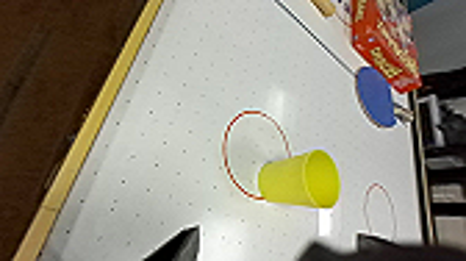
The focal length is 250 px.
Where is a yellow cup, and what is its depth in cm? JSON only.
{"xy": [298, 179], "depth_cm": 28.7}
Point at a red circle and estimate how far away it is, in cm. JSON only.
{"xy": [248, 112], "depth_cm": 36.4}
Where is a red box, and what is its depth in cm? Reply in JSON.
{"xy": [381, 43], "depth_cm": 60.3}
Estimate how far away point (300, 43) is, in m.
0.50
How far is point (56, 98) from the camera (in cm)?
89.2
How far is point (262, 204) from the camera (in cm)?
34.4
